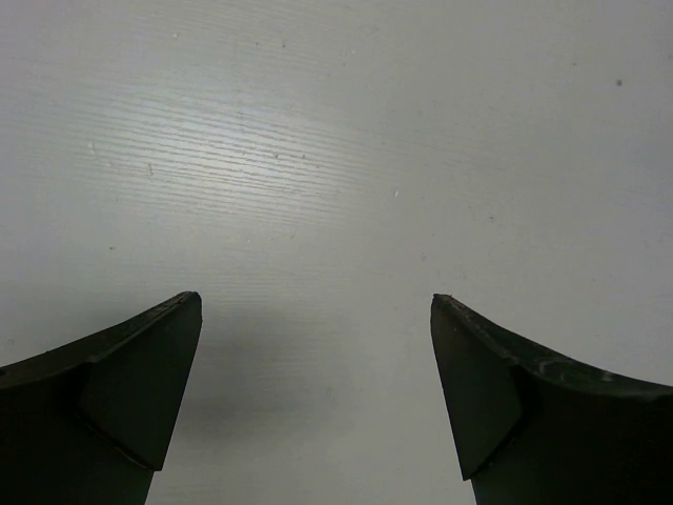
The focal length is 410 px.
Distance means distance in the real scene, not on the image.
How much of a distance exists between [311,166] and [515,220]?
0.180m

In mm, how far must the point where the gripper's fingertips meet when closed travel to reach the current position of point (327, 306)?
144

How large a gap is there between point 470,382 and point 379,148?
0.725 feet

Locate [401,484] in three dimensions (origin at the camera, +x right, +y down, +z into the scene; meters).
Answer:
(0.057, 0.177, 0.319)

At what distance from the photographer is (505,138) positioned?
13.15 inches

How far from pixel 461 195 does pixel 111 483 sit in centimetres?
29.4

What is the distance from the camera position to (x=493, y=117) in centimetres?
32.9

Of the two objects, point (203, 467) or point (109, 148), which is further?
point (203, 467)

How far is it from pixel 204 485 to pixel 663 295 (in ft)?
1.478

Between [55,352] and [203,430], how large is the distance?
202 mm

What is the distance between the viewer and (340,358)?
0.975 feet

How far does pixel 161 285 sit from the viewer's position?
0.256 meters

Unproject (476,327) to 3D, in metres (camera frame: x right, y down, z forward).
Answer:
(0.038, 0.018, 0.107)

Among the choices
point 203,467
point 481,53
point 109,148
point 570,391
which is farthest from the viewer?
point 481,53

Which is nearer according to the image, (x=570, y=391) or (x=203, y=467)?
(x=570, y=391)

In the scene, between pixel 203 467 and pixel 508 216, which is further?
pixel 508 216

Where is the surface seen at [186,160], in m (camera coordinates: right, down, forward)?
(-0.089, -0.060, 0.257)

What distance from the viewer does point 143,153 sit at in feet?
0.816

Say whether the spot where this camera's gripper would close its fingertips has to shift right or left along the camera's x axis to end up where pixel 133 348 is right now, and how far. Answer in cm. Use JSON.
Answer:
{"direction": "left", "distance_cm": 4.2}

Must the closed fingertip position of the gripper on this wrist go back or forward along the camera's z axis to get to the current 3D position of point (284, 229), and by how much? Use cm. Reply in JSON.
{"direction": "forward", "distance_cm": 13.0}

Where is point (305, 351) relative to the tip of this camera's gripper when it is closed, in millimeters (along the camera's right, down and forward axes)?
(-11, 50, 139)

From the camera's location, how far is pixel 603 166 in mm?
371

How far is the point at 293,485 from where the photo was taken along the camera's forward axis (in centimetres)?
29.1

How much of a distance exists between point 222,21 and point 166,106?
0.066 m

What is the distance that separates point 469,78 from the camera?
0.320 metres

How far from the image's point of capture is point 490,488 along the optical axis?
95mm

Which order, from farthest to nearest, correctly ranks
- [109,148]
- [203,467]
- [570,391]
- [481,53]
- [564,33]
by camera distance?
1. [564,33]
2. [481,53]
3. [203,467]
4. [109,148]
5. [570,391]
